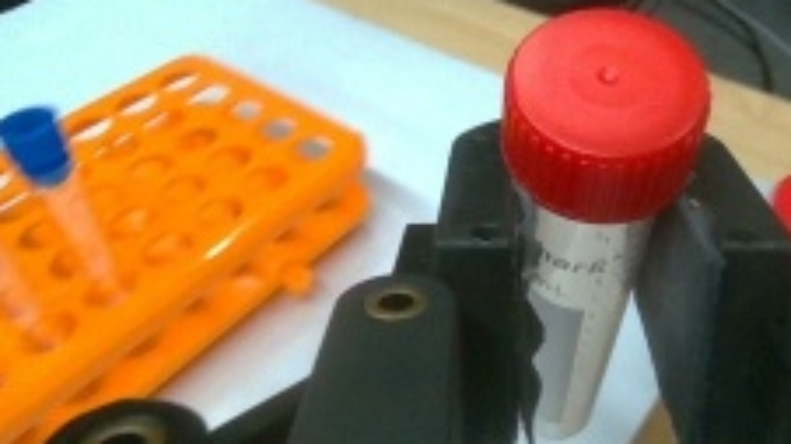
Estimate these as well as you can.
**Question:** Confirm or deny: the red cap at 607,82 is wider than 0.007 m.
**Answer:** yes

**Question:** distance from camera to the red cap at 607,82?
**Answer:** roughly 0.065 m

